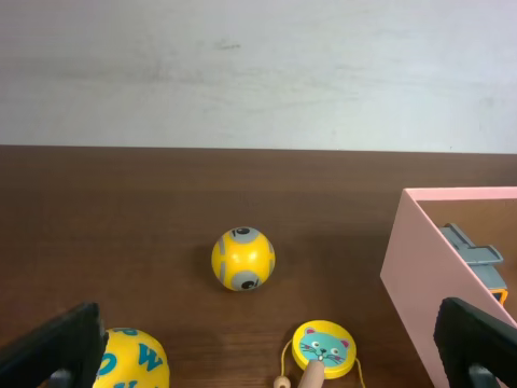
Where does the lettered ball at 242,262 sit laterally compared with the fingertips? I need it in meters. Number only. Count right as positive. -0.026
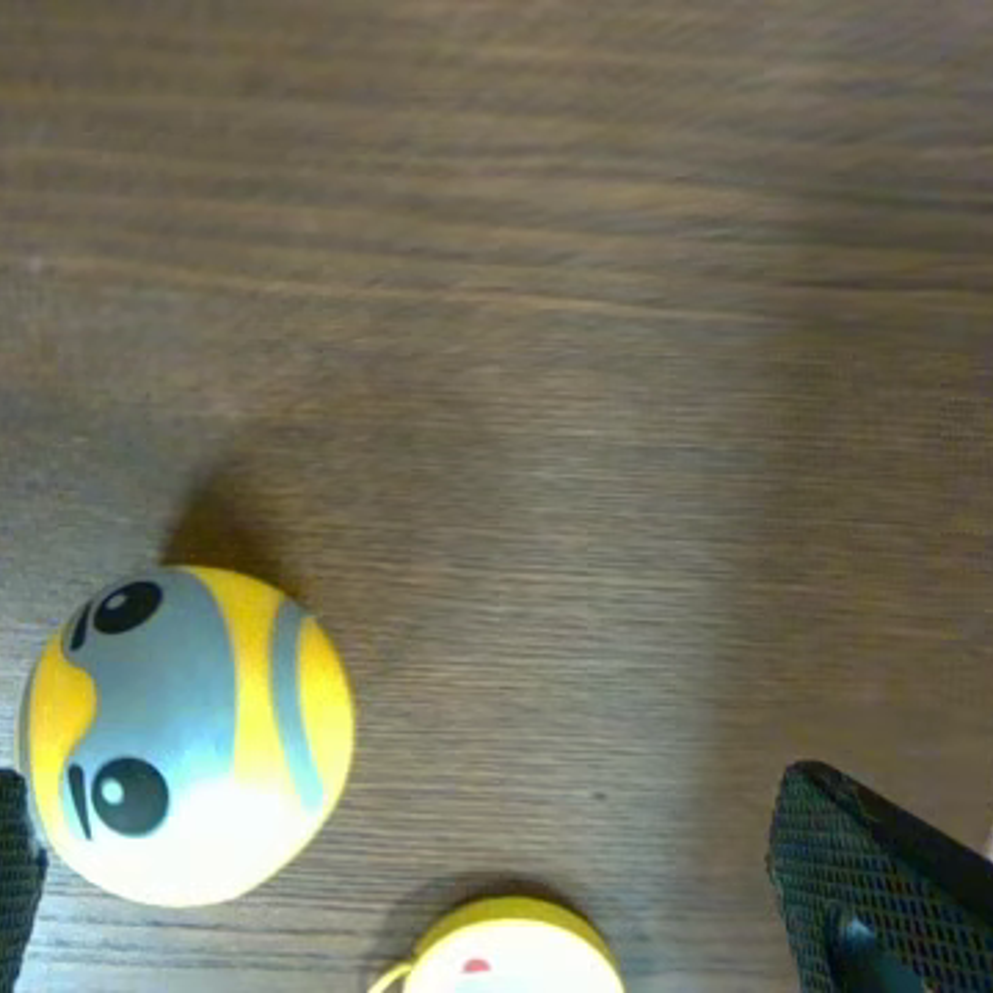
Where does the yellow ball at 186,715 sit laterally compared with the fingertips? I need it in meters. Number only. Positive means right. -0.034
